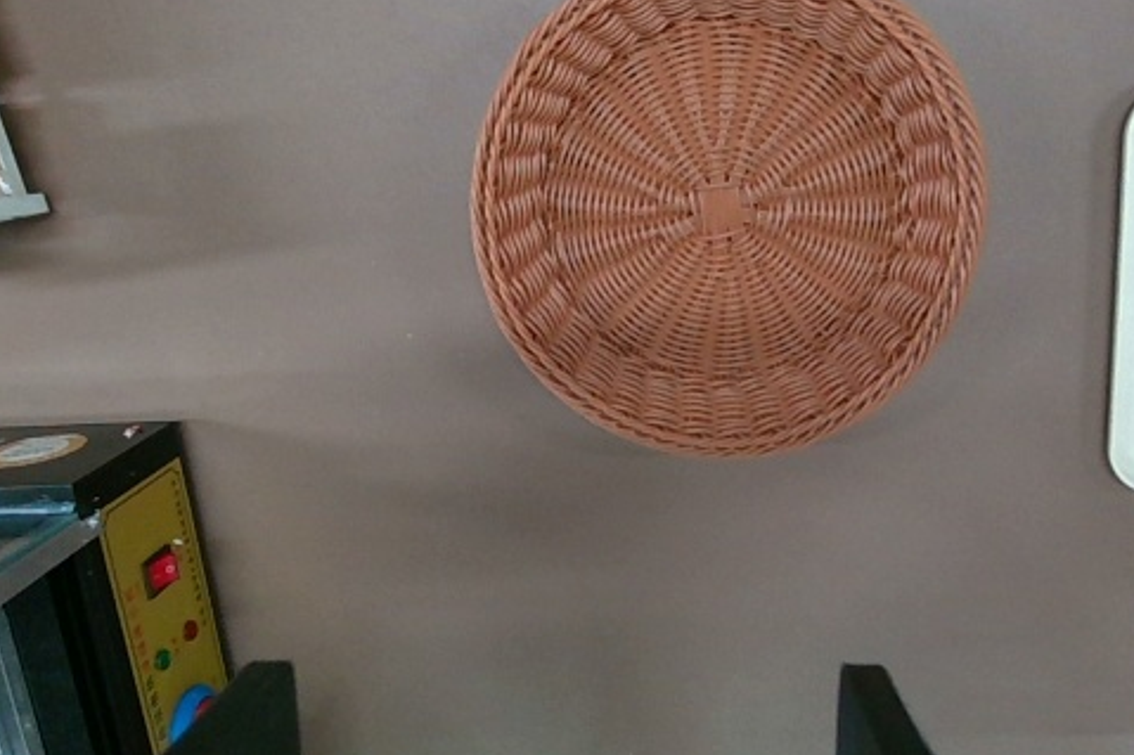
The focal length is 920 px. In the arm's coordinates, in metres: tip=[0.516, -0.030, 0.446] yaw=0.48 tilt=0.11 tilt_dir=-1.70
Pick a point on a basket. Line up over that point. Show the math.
Basket: at (727, 171)
Where the gripper would land: (661, 295)
Error right in the image ≈ 0.041 m
Error up in the image ≈ 0.076 m
Image right, in the arm's axes = (cos(yaw), sin(yaw)) = (cos(0.48), sin(0.48)) = (0.887, 0.462)
Image up, in the arm's axes = (-sin(yaw), cos(yaw)) = (-0.462, 0.887)
Move = error right × image right + error up × image up = 0.041 × (0.887, 0.462) + 0.076 × (-0.462, 0.887) = (0.001, 0.086) m
Goal = tip + move = (0.516, -0.030) + (0.001, 0.086) = (0.517, 0.056) m
Distance to move = √(0.001² + 0.086²) = 0.086 m
Lined up before the move (within 0.02 m)? 0.086 ≥ 0.02, so no
